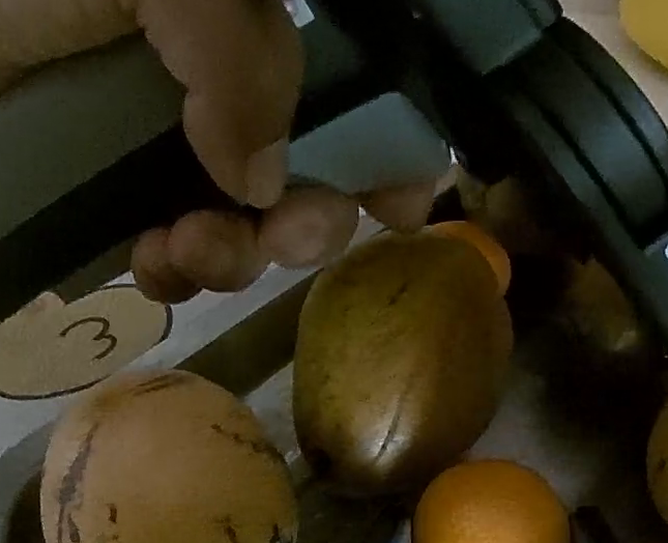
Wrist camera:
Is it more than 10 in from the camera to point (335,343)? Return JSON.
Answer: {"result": false}
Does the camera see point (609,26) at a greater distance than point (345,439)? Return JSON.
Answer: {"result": true}
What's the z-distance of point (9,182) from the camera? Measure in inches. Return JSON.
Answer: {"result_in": 5.7}
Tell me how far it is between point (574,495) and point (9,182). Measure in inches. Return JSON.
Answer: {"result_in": 6.1}
